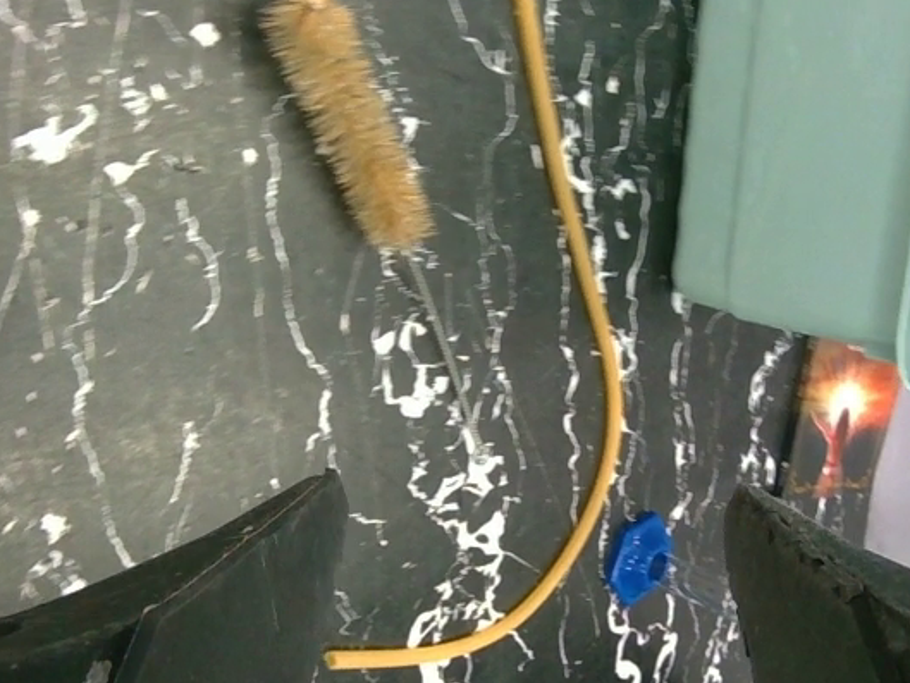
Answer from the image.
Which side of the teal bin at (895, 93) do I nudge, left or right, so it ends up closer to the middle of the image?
right
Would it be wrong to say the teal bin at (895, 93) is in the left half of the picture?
yes
